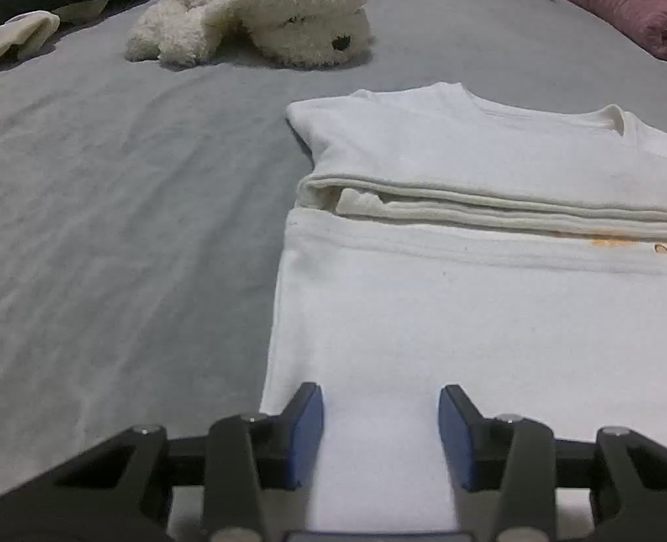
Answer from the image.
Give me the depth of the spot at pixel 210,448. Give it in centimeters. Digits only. 8.8
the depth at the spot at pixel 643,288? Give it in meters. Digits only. 0.192
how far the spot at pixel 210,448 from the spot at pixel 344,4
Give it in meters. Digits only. 0.401
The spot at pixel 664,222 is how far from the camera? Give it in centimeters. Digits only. 22.7
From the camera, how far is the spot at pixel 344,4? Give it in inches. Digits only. 15.2
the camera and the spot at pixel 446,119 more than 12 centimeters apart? yes
